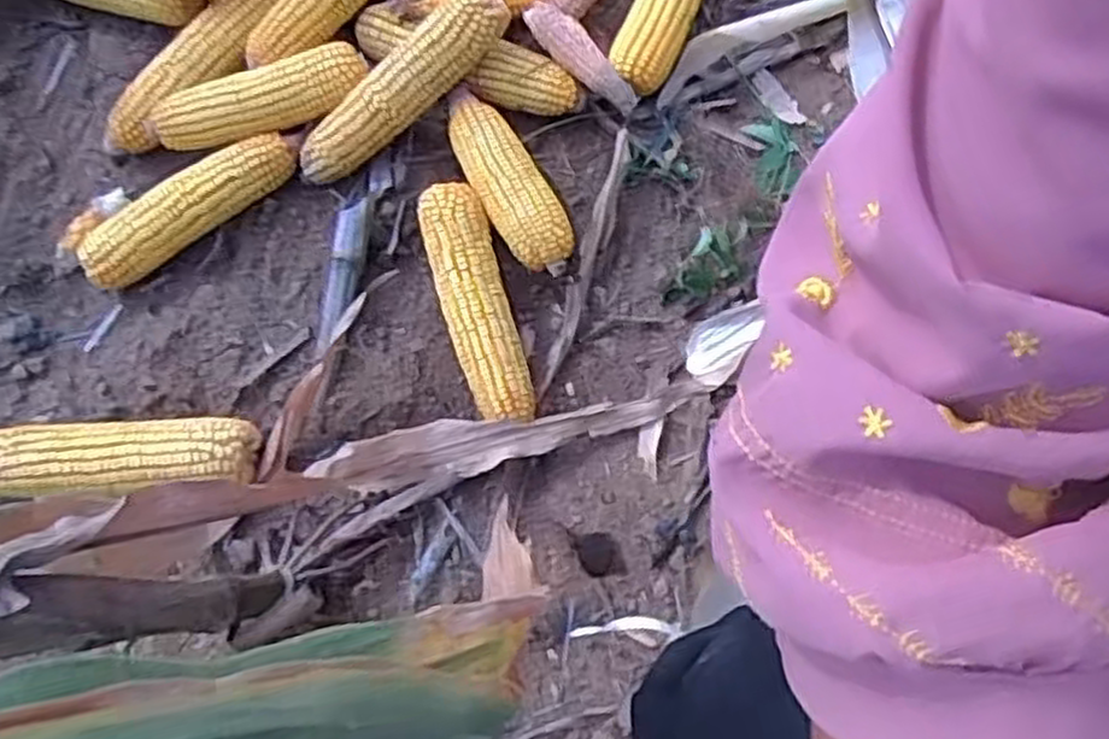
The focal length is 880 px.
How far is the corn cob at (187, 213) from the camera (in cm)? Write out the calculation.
Opposite edges: (85, 275), (293, 135)
Real size ≈ 21.7 cm
Apparent size = √((293 - 85)² + (275 - 135)²) = 251 px
Depth = focal length · real size / apparent size = 880 · 21.7 / 251 = 76.1 cm
